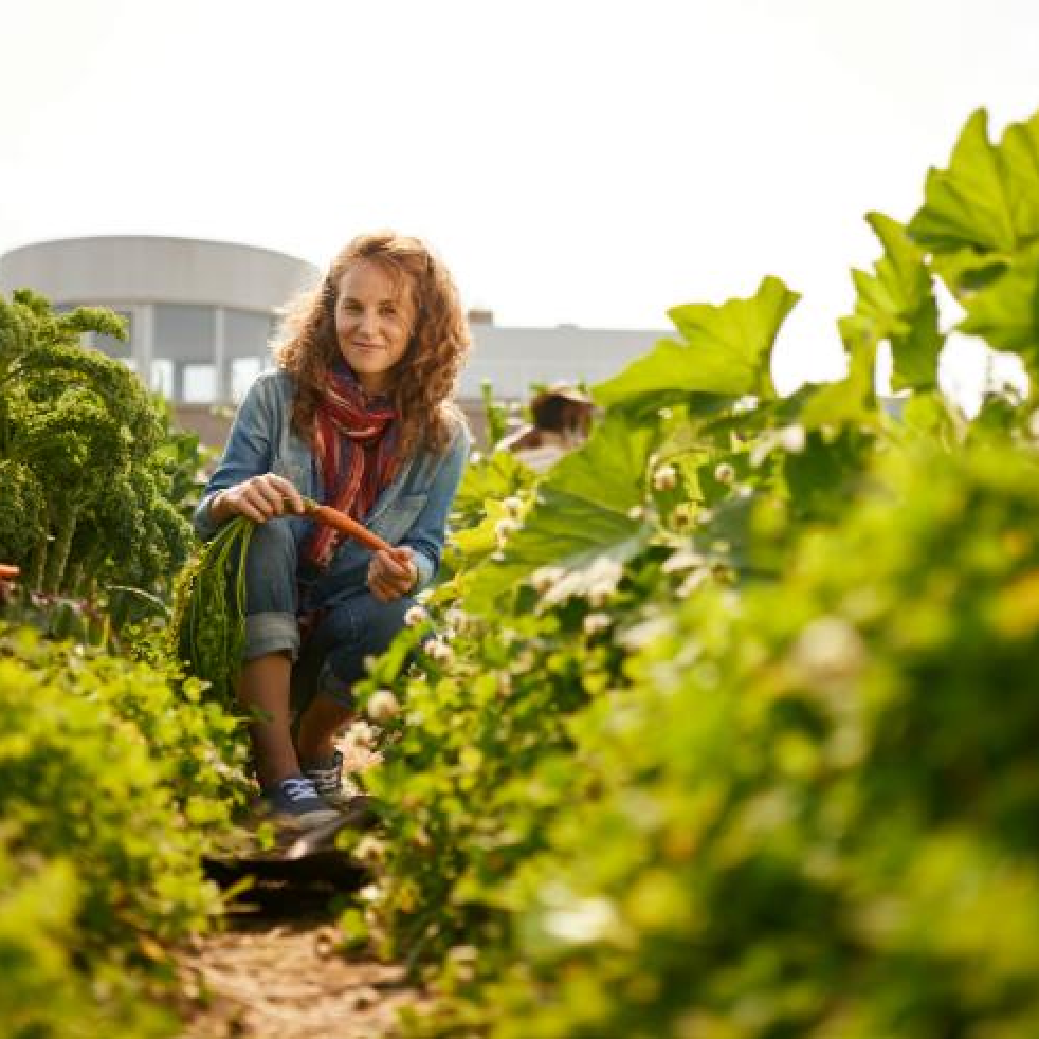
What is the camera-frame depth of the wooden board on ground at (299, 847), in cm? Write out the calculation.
Edge pixels: (208, 877), (374, 813)
Physical size across the line of sight ~ 34.6 cm
Apparent size = sqrt((374 - 208)**2 + (877 - 813)**2) = 178 px
Focal length ~ 1350 px
Depth = focal length * physical size / apparent size = 1350 * 34.6 / 178 = 262.4 cm
